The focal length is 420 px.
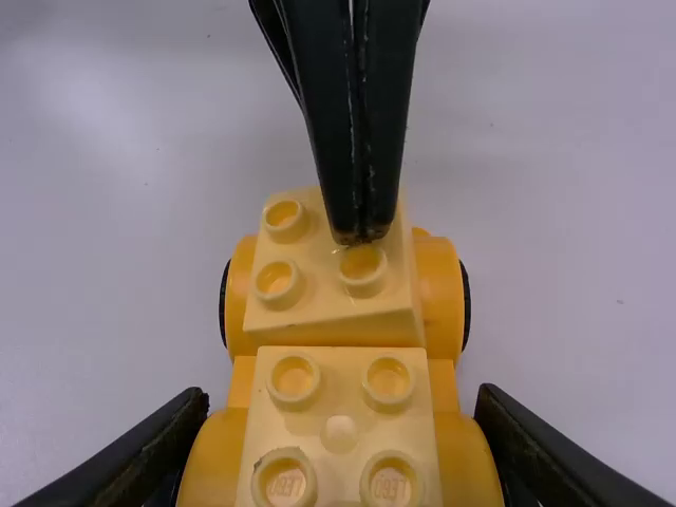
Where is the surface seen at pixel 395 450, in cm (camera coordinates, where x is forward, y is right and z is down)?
(6.8, 0.9, 3.2)

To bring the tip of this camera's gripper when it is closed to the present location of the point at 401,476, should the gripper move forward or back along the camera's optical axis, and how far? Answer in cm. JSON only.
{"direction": "back", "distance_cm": 2.8}

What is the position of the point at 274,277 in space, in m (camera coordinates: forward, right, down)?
(0.085, -0.013, 0.004)

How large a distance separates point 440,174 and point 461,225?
0.03 m

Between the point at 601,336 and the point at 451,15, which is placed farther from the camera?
the point at 451,15

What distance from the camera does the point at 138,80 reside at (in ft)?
0.72

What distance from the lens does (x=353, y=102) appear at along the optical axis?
0.06 meters

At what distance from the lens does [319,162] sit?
0.07 meters

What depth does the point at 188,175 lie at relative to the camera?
17.1 cm

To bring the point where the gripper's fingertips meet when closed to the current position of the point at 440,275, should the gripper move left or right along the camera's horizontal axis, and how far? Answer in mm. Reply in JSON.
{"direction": "right", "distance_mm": 23}

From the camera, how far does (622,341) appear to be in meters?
0.12

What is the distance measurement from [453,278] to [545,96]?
151mm

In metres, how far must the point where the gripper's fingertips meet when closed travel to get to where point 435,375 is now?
0.02

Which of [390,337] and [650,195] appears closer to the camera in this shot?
[390,337]

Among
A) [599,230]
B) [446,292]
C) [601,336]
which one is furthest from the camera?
[599,230]

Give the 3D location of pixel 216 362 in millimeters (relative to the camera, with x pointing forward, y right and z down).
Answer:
(120, -36, 30)

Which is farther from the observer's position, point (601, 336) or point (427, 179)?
point (427, 179)

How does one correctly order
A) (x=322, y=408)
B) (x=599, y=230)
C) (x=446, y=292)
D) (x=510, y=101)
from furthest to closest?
(x=510, y=101)
(x=599, y=230)
(x=446, y=292)
(x=322, y=408)

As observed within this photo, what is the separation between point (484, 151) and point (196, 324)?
0.13 m

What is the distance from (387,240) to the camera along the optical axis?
8.4cm

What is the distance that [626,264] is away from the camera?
0.14m

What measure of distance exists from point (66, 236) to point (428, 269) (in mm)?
135

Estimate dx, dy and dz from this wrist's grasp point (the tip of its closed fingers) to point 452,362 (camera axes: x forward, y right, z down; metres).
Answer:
(0.004, 0.027, -0.010)

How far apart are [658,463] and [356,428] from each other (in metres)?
0.08

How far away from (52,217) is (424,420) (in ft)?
0.52

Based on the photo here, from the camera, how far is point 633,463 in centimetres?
10.1

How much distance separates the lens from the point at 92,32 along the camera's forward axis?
255 mm
